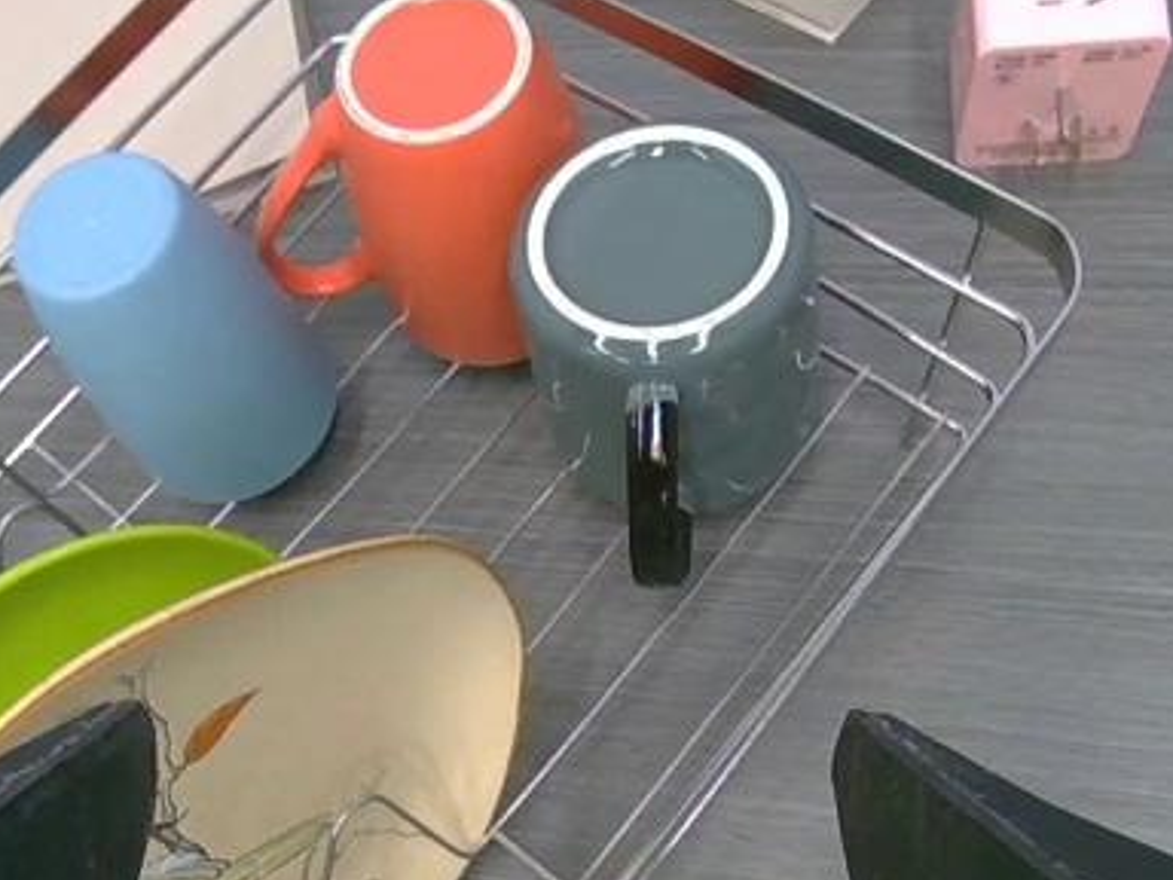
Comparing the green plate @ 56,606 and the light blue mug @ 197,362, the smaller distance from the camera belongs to the green plate.
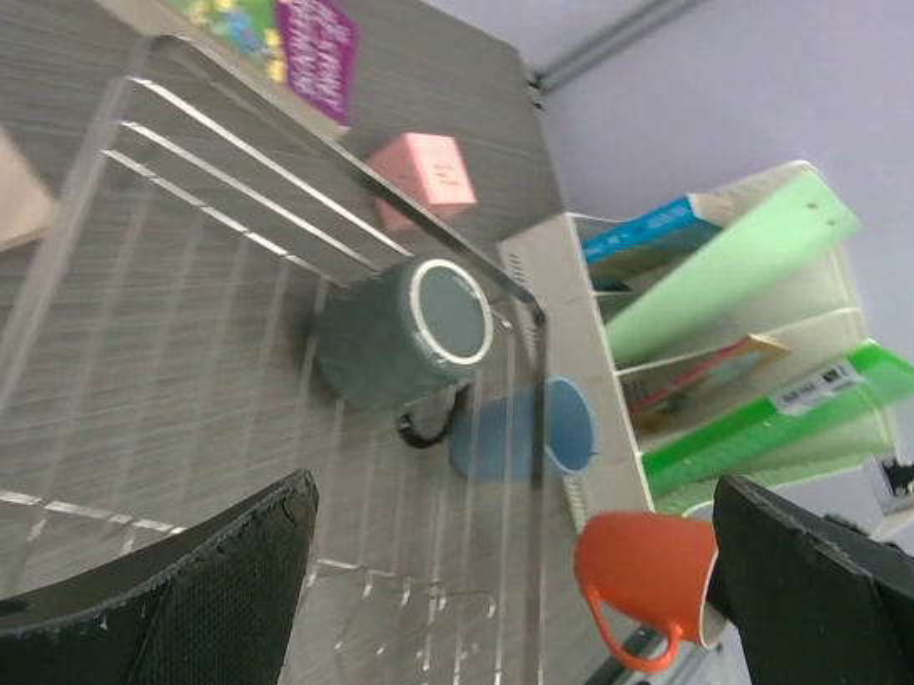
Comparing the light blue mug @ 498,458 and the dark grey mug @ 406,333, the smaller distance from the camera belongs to the dark grey mug.
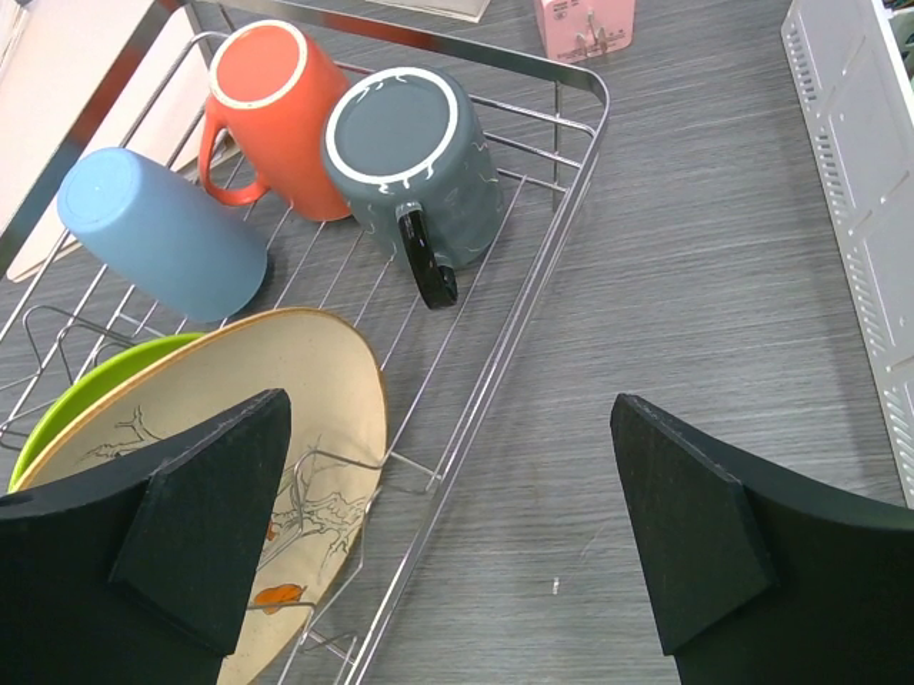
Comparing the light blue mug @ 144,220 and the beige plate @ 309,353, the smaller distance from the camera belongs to the beige plate.
